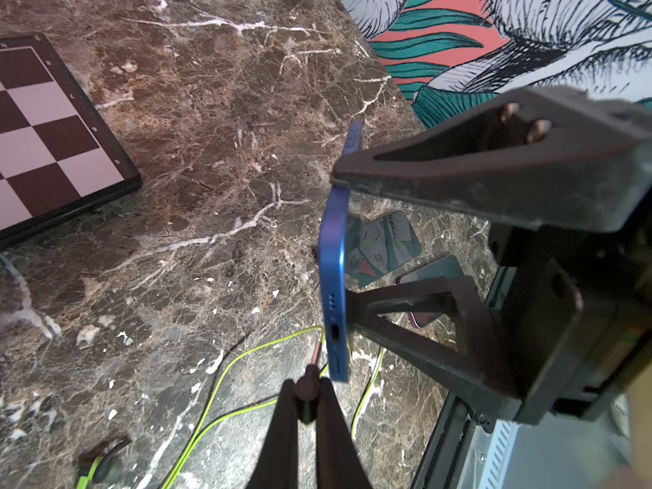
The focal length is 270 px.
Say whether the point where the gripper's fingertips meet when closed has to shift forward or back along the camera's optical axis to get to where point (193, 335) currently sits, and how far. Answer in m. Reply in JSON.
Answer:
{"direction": "forward", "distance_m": 0.146}

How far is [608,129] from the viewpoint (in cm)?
6.8

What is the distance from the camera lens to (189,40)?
0.327 metres

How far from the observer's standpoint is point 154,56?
11.64 inches

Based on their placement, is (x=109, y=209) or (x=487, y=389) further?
(x=109, y=209)

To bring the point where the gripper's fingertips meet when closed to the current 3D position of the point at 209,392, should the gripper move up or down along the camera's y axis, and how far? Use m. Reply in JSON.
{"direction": "down", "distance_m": 0.074}

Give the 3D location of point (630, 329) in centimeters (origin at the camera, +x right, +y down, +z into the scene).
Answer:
(8.9, 2.3, 8.8)

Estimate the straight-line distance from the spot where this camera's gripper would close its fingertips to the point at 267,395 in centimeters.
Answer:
19.6

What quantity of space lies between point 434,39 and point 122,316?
26.27 inches

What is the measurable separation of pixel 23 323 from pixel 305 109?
376 mm

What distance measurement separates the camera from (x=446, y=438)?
0.371 m

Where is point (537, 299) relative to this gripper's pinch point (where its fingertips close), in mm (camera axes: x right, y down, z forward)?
(84, -29, 11)

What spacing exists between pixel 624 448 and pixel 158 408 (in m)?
0.871

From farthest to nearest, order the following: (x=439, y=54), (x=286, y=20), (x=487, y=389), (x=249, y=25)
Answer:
(x=439, y=54), (x=286, y=20), (x=249, y=25), (x=487, y=389)

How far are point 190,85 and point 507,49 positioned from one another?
533mm

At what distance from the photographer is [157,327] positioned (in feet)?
0.752

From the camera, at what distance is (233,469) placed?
0.233 meters

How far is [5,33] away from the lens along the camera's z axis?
8.79 inches

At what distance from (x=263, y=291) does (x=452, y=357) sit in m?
0.204

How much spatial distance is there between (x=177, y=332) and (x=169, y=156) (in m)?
0.167

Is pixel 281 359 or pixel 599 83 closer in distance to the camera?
pixel 281 359

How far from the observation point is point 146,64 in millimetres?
288

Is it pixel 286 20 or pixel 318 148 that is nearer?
pixel 318 148

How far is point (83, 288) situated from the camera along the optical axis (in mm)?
209

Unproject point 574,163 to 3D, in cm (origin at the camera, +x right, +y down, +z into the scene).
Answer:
(5.7, -1.8, 6.7)

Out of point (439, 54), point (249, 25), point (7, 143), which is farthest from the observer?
point (439, 54)

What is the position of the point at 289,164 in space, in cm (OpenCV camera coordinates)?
(-4.9, -9.9, 35.7)
